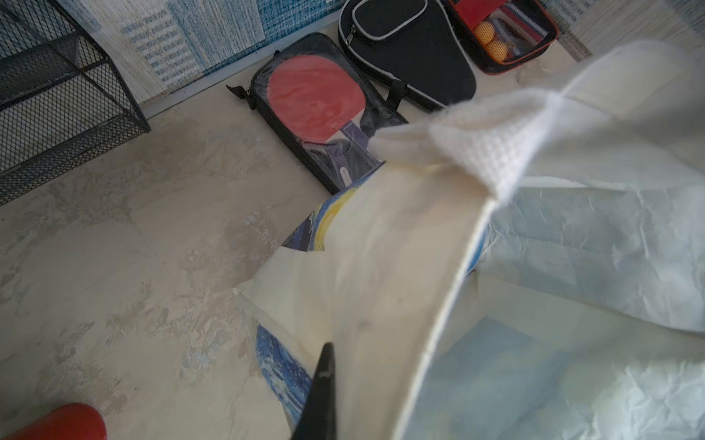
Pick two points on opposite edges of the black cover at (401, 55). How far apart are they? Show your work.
Physical span ≈ 21.3 cm
Opposite edges: (347, 55), (466, 55)
Apparent span = 466 - 347 = 119 px
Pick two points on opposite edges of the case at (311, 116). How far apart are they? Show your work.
Physical span ≈ 17.7 cm
Opposite edges: (285, 143), (358, 71)
Apparent span = √((358 - 285)² + (143 - 71)²) = 103 px
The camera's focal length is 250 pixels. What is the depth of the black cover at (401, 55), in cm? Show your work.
Depth = focal length · physical span / apparent span = 250 · 21.3 / 119 = 44.7 cm
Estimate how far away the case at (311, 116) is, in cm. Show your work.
Depth = focal length · physical span / apparent span = 250 · 17.7 / 103 = 43.0 cm
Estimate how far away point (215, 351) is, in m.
0.34
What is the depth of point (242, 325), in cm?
34.9
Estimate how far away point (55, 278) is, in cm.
34.3
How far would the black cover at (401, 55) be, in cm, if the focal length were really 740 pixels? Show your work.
Depth = focal length · physical span / apparent span = 740 · 21.3 / 119 = 132.5 cm
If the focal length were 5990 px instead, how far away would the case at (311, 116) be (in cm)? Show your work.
Depth = focal length · physical span / apparent span = 5990 · 17.7 / 103 = 1029.3 cm
